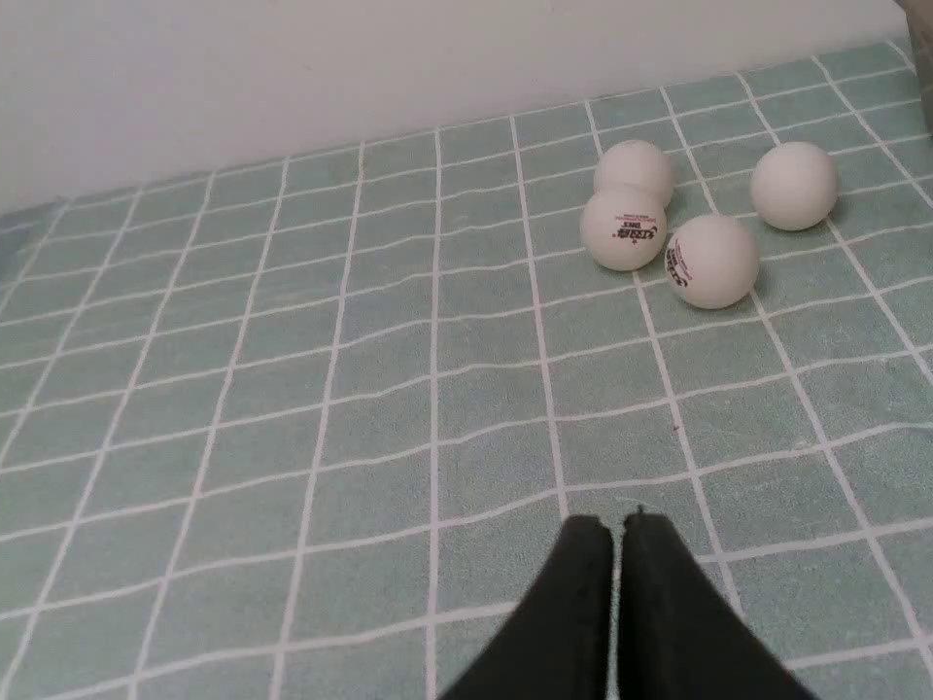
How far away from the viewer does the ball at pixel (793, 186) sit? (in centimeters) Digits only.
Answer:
38.7
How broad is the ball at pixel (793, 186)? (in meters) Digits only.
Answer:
0.038
